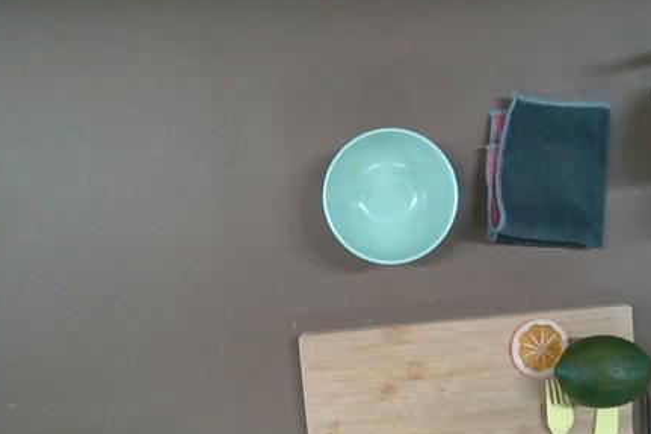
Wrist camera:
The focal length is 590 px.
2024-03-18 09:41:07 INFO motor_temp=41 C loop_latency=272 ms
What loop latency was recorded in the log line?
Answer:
The recorded loop latency was 272 ms.
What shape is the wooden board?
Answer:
Rectangular with rounded corners
Would you mind estimating how wide the pale green bowl @ [391, 194] is? Use centimeters. Leave out the unit.
Answer:
12.2
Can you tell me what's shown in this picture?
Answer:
A pale green bowl and a folded dark grey cloth sit on a brownish surface above a wooden board holding a citrus slice, a dark green fruit and yellow utensils.
